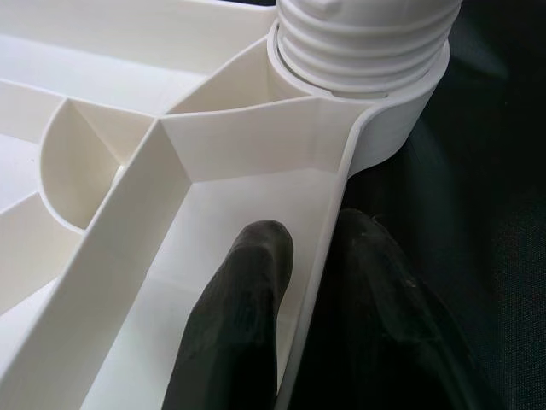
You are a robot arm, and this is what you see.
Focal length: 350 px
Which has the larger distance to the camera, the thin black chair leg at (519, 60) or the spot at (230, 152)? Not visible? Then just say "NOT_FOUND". NOT_FOUND
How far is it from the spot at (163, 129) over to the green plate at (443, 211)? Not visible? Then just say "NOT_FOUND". NOT_FOUND
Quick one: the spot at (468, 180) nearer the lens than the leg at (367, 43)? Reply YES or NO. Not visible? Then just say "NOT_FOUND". NO
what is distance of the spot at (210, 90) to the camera The camera is 11.6 cm from the spot at (210, 90).
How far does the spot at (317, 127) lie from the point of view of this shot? Its depth is about 10.6 cm.
